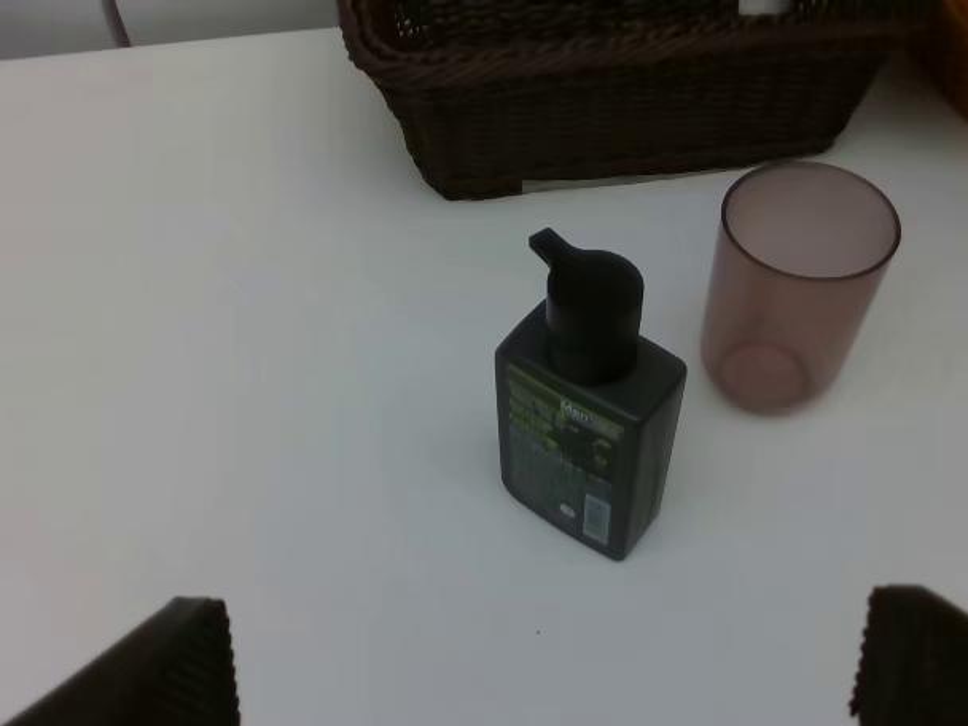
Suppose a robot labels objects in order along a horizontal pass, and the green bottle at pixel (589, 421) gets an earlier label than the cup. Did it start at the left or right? Left.
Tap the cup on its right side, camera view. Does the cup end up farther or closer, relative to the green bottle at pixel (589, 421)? Closer.
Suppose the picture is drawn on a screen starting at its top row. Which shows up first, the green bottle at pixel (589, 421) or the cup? The cup.
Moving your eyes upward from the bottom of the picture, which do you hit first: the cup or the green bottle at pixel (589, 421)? The green bottle.
